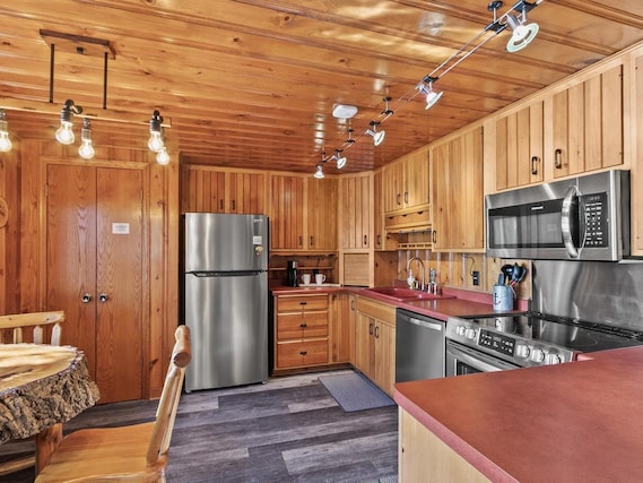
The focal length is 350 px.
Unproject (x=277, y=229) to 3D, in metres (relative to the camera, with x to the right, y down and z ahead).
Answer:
(-0.53, -0.15, 4.26)

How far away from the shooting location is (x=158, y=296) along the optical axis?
337 cm

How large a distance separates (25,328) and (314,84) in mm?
3117

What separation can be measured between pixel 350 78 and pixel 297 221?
2.52m

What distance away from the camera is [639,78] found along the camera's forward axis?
1638 mm

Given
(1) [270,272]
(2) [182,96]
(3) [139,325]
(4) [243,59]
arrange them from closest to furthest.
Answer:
1. (4) [243,59]
2. (2) [182,96]
3. (3) [139,325]
4. (1) [270,272]

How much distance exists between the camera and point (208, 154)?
3566 millimetres

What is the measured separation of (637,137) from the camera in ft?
5.37

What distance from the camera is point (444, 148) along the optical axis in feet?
9.83

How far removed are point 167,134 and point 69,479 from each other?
7.96 ft

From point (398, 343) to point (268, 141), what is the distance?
210cm

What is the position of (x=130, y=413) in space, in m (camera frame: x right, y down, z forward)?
(-1.65, 1.48, 3.05)

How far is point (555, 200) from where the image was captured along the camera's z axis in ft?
6.42

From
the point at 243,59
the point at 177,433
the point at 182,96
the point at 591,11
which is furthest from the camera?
the point at 177,433

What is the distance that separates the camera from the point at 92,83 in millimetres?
2038

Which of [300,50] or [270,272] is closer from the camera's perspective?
[300,50]

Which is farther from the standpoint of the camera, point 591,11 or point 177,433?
point 177,433

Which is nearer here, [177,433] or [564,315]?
[564,315]

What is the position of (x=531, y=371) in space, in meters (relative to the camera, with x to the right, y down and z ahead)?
(0.73, 0.45, 1.22)

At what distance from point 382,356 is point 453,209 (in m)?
1.52

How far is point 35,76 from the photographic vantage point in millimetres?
1959

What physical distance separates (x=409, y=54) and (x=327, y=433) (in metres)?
2.58

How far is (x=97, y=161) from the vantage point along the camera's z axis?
10.5 feet
